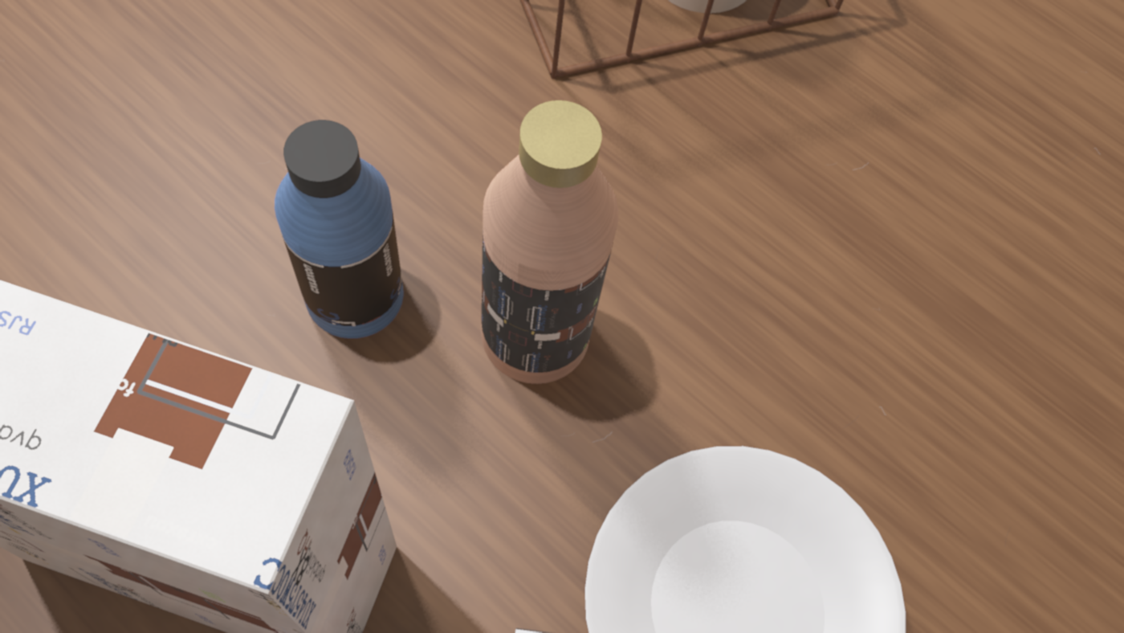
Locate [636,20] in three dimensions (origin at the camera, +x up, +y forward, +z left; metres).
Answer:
(0.166, 0.592, -0.042)

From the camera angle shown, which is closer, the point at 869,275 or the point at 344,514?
the point at 344,514

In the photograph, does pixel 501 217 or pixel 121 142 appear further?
pixel 121 142

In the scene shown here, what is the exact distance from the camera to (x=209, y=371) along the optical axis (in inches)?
12.51

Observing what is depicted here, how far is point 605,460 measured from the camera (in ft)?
1.71

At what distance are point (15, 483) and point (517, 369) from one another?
0.26 m

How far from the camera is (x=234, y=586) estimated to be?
30.1 centimetres

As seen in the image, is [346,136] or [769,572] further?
[769,572]

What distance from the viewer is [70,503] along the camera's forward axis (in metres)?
0.30

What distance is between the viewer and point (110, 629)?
1.540 feet

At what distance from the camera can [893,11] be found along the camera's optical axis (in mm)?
658

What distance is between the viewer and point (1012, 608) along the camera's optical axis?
504mm

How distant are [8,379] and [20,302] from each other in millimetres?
25

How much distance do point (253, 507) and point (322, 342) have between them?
240mm

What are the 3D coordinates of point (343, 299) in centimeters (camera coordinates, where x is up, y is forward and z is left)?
(0.8, 49.6, 10.3)

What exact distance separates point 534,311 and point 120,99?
29.4 centimetres

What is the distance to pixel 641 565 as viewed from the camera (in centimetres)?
49.1

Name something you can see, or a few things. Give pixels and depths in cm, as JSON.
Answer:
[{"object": "bottle", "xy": [339, 231], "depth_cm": 44.9}]
